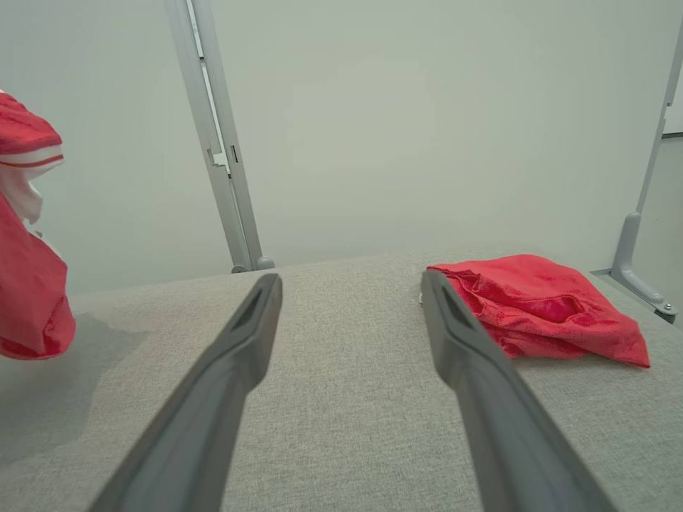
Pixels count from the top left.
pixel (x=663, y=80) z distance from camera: 76.8 cm
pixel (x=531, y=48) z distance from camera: 71.6 cm
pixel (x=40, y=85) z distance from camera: 64.1 cm
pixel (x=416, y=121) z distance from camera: 75.5 cm
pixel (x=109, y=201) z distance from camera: 74.6 cm
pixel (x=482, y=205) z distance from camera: 85.3 cm
